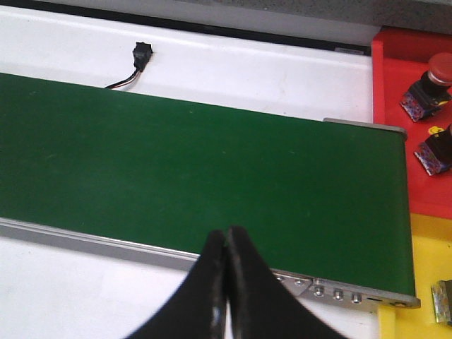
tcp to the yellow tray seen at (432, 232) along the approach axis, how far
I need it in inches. It's 7.9in.
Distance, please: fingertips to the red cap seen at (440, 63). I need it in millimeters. Close to 354mm.
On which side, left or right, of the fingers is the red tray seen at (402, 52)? Right!
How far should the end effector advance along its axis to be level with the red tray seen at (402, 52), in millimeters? It's 378mm.
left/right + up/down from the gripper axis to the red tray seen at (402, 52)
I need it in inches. Shift 8.9in right and 1.7in up.
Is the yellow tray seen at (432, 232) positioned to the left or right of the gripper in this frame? Right.
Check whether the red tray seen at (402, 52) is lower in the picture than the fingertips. No.
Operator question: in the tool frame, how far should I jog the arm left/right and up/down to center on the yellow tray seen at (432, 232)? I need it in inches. You'd move 7.8in right and 4.5in down.
